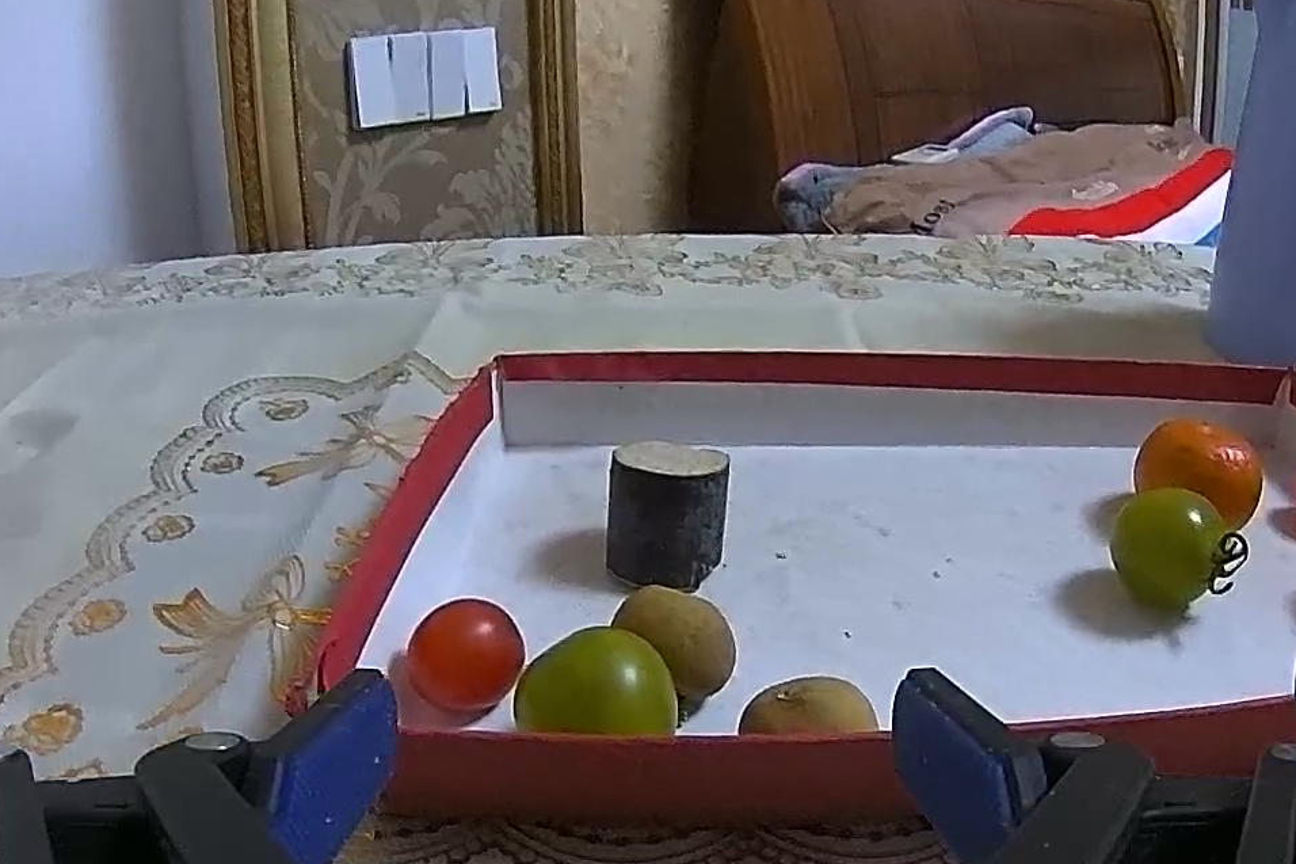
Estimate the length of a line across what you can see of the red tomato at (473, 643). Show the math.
Physical size ≈ 2.9 cm
Endpoints: (430, 709), (498, 607)
Size in the image = √((498 - 430)² + (709 - 607)²) = 123 px
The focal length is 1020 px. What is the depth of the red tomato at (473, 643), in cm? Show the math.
Depth = focal length · physical size / size in the image = 1020 · 2.9 / 123 = 24.0 cm
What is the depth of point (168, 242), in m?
0.90
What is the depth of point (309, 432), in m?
0.39
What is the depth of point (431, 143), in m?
0.98
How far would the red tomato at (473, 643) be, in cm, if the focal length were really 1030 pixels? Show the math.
Depth = focal length · physical size / size in the image = 1030 · 2.9 / 123 = 24.3 cm
